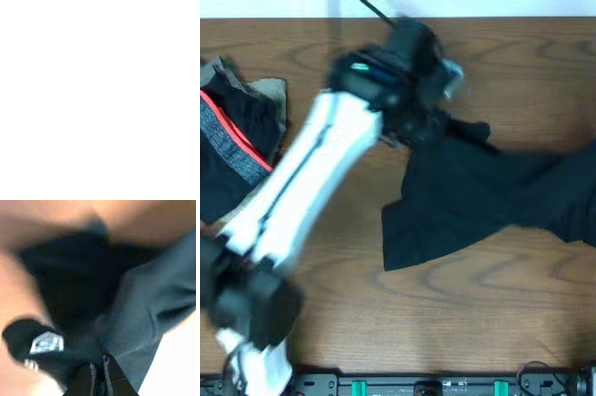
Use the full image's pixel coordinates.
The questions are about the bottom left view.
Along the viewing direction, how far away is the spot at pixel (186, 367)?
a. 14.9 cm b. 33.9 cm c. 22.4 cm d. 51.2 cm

b

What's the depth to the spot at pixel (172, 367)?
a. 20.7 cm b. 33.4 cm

b

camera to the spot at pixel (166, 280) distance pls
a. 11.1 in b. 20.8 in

a

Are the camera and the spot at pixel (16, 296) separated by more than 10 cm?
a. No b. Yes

b

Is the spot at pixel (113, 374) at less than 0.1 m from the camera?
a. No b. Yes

b

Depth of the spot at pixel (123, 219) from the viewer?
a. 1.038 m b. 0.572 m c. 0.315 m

c

